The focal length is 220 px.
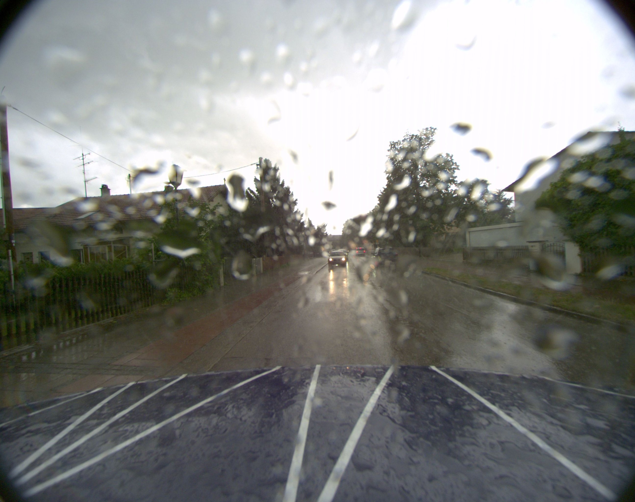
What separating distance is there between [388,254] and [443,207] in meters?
14.4

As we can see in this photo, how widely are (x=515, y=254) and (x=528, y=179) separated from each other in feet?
60.1

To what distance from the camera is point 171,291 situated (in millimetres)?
7108

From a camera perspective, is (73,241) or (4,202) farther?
(73,241)

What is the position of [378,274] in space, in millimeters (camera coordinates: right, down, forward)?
(3535, 1267, 13188)

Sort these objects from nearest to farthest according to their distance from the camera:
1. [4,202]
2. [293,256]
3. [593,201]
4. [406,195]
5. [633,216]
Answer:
[4,202]
[633,216]
[593,201]
[293,256]
[406,195]

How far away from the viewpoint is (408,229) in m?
33.6

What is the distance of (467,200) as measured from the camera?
24308 millimetres

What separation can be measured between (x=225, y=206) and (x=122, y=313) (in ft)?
55.8

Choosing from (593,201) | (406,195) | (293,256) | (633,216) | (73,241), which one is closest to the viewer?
(633,216)

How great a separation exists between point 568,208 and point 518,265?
11.3 feet

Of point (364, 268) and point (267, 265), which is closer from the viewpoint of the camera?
point (267, 265)

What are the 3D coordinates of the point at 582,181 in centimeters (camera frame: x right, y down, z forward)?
(941, -257, 795)

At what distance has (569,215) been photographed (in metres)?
8.47

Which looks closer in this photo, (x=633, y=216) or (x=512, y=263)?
(x=633, y=216)

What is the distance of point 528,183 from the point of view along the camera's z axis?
75.1ft

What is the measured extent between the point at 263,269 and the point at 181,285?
8230mm

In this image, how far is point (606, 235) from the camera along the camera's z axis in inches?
286

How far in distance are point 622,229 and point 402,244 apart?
2717 cm

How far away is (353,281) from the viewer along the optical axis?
35.8 ft

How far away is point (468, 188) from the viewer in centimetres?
2399

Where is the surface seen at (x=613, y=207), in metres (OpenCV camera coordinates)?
(9.57, -1.48, 7.24)

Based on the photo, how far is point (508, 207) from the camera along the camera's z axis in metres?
55.4
